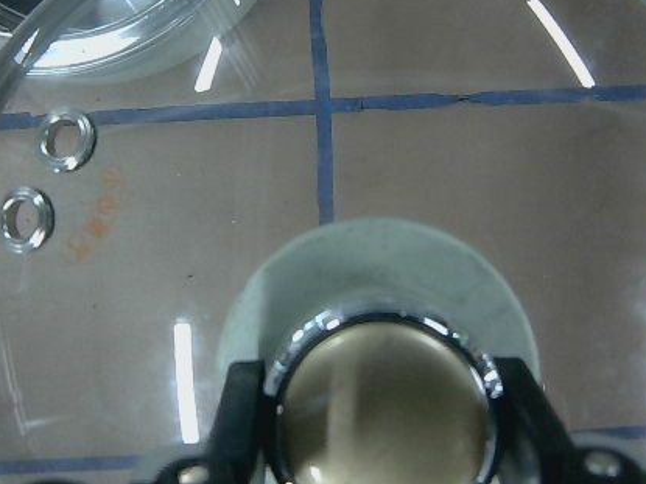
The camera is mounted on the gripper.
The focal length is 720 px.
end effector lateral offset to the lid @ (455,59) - Right 3 inches
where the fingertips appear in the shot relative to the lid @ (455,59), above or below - Below
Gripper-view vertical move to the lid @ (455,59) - Up
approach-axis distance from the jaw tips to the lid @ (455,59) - 13 inches
